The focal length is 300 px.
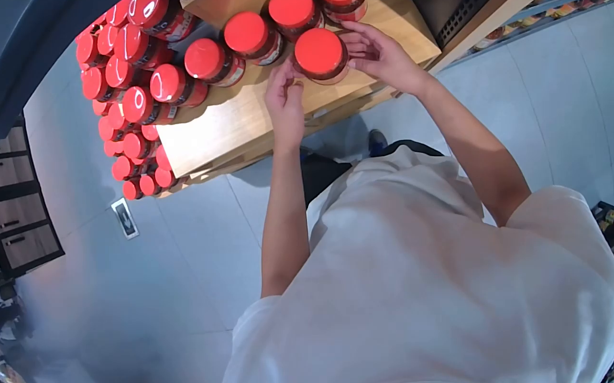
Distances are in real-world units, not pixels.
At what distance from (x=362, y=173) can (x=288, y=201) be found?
6.67 inches

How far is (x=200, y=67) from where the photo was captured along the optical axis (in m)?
0.444

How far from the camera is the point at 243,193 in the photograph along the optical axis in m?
1.709

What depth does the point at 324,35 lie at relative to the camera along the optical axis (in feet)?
1.286

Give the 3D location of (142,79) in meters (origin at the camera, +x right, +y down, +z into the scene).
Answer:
(-0.323, -0.211, 0.478)

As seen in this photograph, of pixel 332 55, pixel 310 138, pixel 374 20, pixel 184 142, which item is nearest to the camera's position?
pixel 332 55

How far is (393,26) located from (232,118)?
1.189 ft

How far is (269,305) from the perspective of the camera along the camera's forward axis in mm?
400

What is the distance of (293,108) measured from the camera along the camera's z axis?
45.9cm

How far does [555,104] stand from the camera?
1.235 meters

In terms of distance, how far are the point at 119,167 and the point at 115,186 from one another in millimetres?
1244

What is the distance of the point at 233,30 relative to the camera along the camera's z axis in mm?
415

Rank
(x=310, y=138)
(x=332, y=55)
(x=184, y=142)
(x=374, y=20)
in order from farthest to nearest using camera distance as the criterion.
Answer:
(x=310, y=138) → (x=184, y=142) → (x=374, y=20) → (x=332, y=55)

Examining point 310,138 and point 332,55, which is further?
point 310,138

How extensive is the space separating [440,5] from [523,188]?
1.069 feet

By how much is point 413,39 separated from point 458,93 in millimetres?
984

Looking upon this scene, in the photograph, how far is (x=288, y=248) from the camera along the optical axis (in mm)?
477

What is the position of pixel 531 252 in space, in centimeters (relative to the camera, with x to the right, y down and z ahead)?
(20.8, 6.3, 21.0)

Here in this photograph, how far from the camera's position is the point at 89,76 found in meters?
0.475

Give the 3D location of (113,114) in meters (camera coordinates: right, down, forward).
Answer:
(-0.513, -0.191, 0.638)

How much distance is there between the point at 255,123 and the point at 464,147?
389 millimetres
